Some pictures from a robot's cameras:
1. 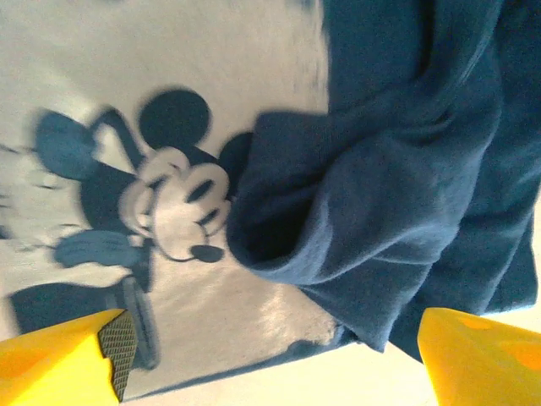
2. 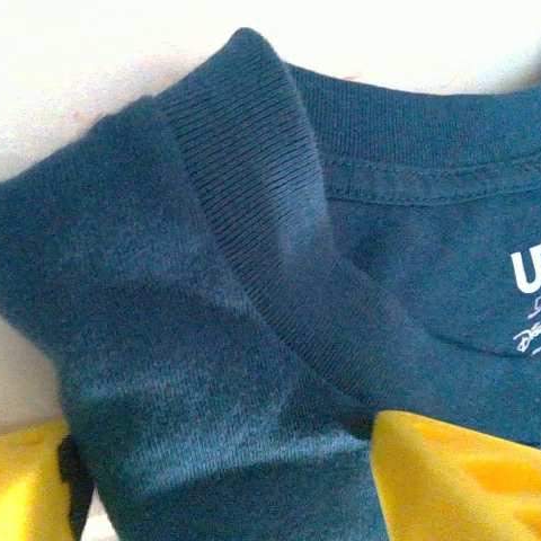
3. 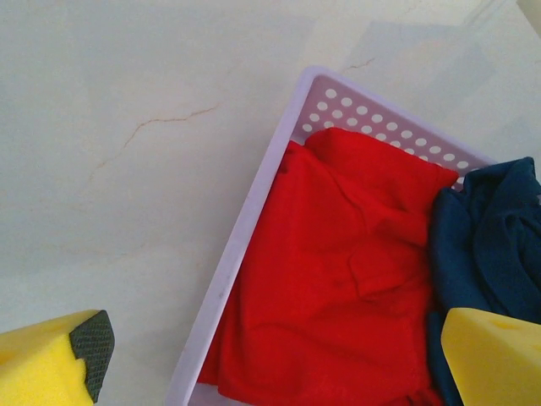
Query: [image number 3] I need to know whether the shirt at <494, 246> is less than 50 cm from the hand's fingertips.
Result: Yep.
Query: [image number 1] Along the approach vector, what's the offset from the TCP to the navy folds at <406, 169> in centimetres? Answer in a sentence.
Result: In the gripper's forward direction, the gap from the tips to the navy folds at <406, 169> measures 6.6 cm.
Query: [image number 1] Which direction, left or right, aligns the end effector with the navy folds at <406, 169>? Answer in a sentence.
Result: The navy folds at <406, 169> are positioned to the gripper's right.
